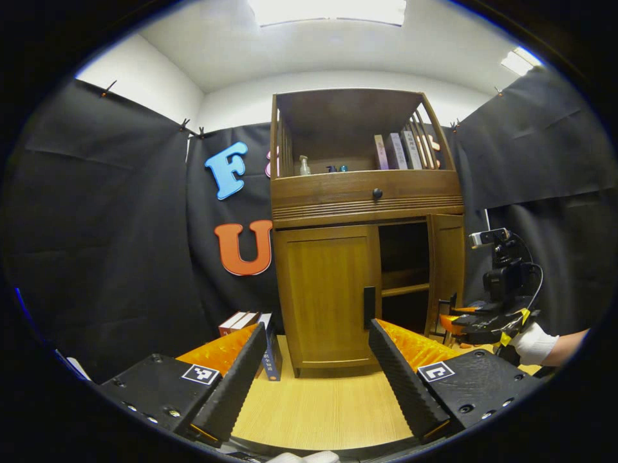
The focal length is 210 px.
depth from camera for the spot at (228, 239)
Report lengths in mm. Format: JSON -> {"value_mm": 946}
From where the camera stands, is the spot at (256, 170) or the spot at (398, 216) closer? Format: JSON -> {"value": "spot at (398, 216)"}
Compute the norm of the vector from the spot at (174, 308) to the spot at (217, 325). Report lengths in mm. Format: JSON -> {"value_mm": 292}
What depth does the camera see the spot at (174, 308) at in mm? Format: JSON -> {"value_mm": 714}
Depth of the spot at (447, 148) from the viewer in mm? Format: JSON -> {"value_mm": 479}
Nearer to camera: the spot at (217, 325), or the spot at (361, 239)? Format: JSON -> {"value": "spot at (361, 239)"}
What is the Euclidean distance between the spot at (447, 148) and the spot at (228, 239) in mm? Format: JSON -> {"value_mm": 995}
